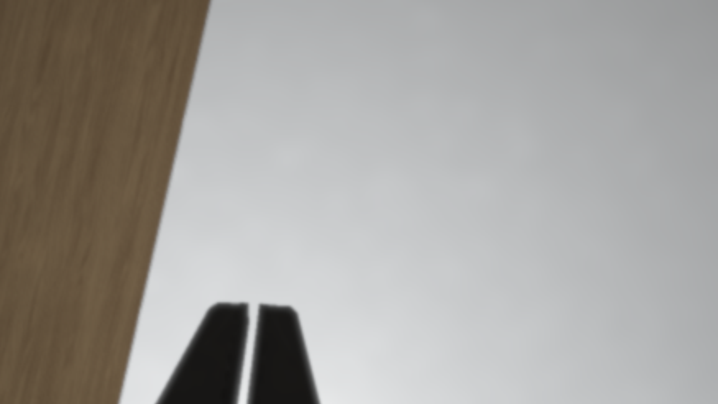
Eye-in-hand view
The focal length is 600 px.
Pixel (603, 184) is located 0.26 metres from the end effector's fingertips.
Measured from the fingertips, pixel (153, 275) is 0.25 metres away.
